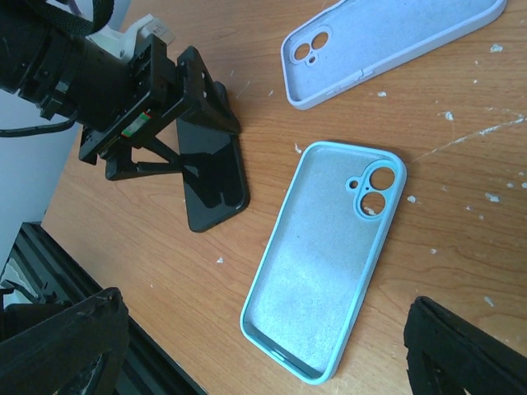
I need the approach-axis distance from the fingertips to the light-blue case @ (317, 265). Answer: 102 mm.
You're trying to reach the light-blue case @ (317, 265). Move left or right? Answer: Right.
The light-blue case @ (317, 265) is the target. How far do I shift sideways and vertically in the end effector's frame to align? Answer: Right: 34 mm / down: 70 mm.
